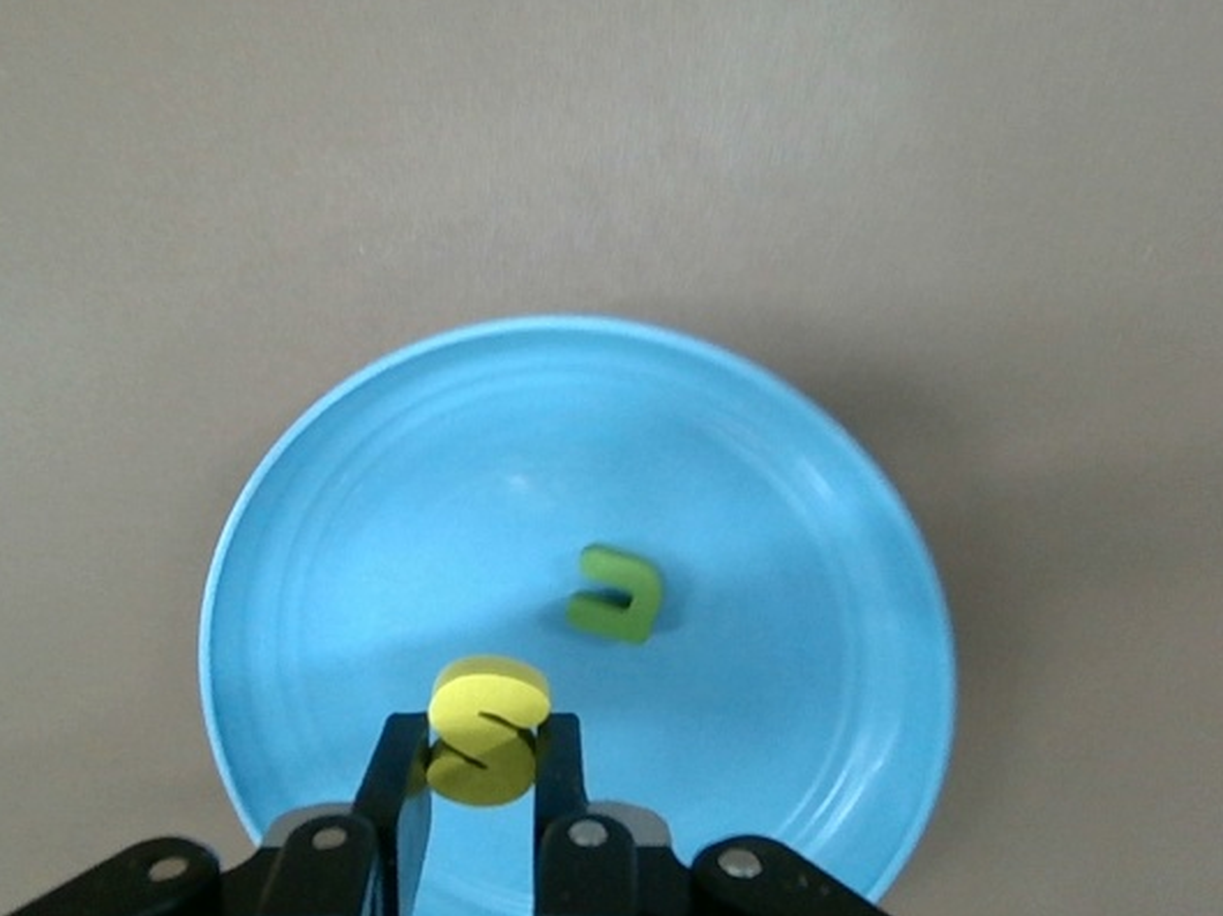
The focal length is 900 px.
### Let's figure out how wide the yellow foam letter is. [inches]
0.7

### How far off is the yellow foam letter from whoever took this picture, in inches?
6.0

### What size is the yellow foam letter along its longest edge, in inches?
1.0

